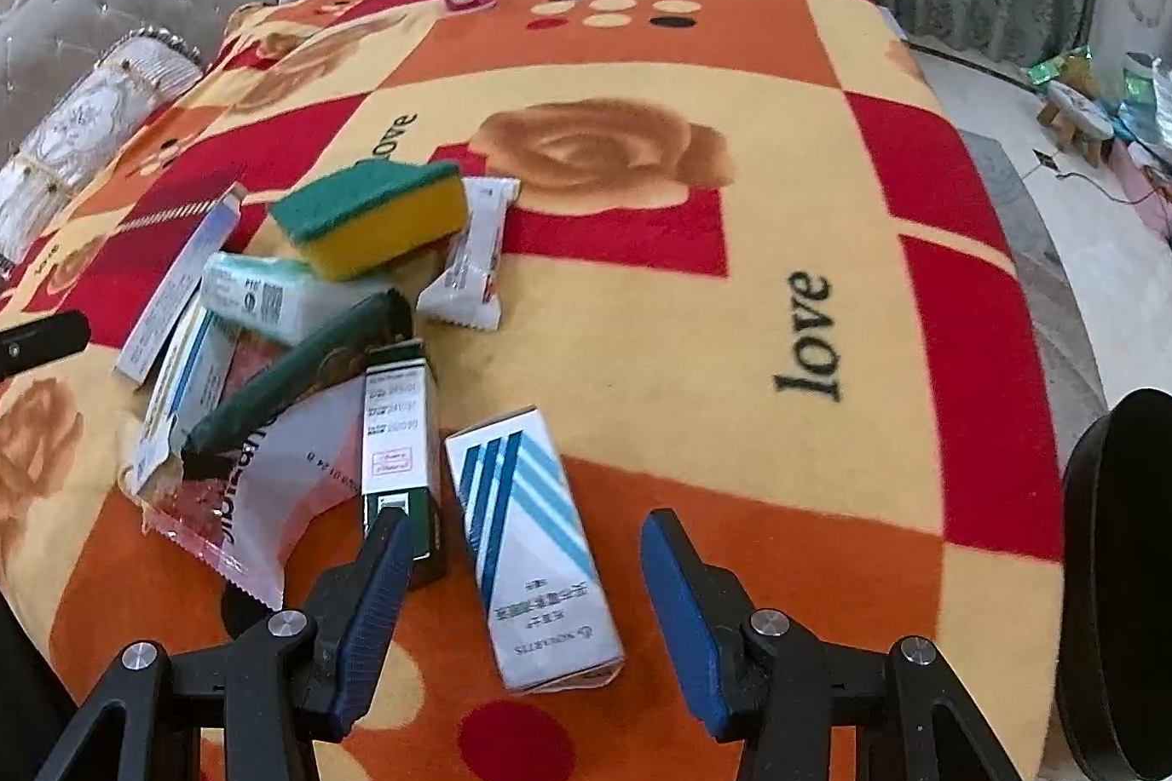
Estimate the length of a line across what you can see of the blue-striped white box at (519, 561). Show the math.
Real size ~ 2.8 cm
Edge pixels: (475, 576), (585, 540)
Size in pixels = sqrt((585 - 475)**2 + (576 - 540)**2) = 116 px
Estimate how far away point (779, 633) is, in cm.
7.1
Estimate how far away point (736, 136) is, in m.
0.23
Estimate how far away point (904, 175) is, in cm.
19.6
